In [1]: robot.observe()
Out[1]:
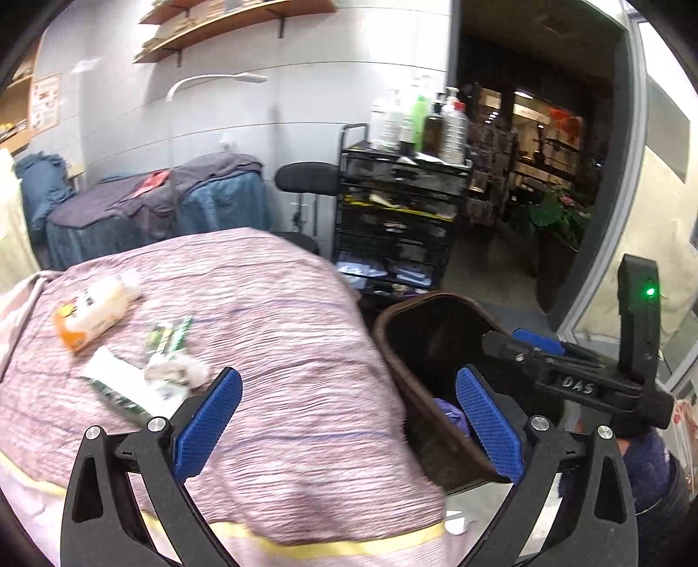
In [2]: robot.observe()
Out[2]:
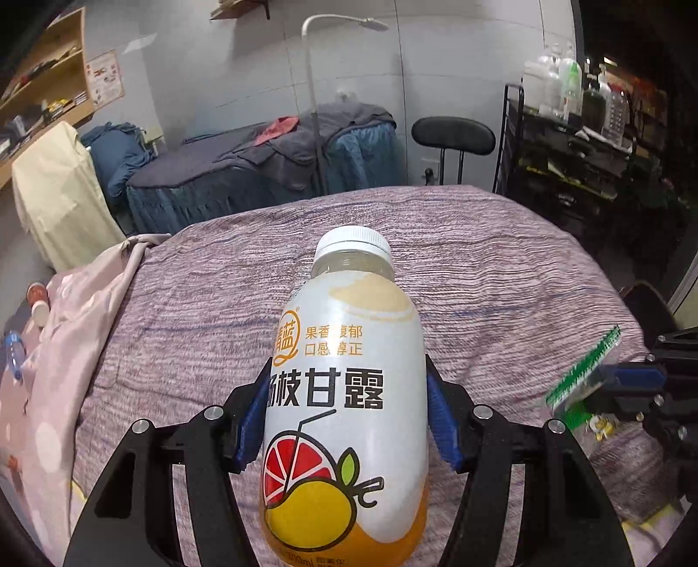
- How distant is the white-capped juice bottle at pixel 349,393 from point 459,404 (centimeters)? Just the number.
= 3.8
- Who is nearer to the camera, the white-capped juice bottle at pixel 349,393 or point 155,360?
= white-capped juice bottle at pixel 349,393
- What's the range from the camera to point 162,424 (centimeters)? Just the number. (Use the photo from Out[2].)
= 17.9
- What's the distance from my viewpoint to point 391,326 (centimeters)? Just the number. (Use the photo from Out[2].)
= 9.0
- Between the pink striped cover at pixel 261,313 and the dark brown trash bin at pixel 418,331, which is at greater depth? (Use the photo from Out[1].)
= dark brown trash bin
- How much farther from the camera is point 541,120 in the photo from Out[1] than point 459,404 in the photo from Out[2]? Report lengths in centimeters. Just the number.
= 250.0
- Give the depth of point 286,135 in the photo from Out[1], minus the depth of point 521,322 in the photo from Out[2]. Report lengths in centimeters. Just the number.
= 85.3
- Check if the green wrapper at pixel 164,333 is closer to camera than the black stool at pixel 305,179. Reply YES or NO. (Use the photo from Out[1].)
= YES.
